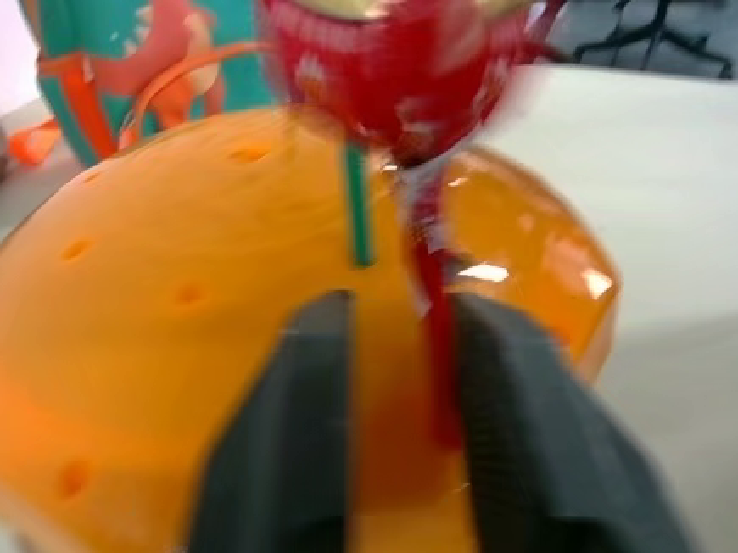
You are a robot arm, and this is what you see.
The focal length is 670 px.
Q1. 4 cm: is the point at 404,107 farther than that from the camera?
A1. Yes

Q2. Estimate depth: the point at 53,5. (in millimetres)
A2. Approx. 428 mm

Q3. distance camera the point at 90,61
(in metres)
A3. Approx. 0.453 m

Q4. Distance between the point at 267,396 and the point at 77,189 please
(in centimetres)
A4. Approx. 12.0 cm

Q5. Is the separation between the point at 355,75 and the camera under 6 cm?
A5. No

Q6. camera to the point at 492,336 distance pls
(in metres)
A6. Approx. 0.082 m

